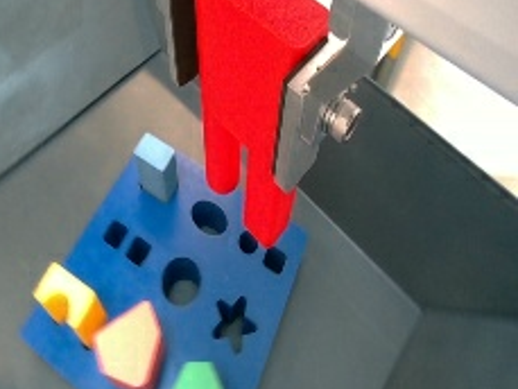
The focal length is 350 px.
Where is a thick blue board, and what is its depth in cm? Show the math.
Location: (100, 261)
Opposite edges: (75, 248), (263, 365)
Size in the image = √((263 - 75)² + (365 - 248)²) = 221 px
Real size ≈ 22.5 cm
Distance from the camera = focal length × real size / size in the image = 350 × 22.5 / 221 = 35.6 cm
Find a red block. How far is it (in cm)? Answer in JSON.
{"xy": [256, 28], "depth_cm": 11.5}
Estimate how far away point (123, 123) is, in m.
0.537
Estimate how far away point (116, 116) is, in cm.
54.2
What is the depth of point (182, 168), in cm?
44.5
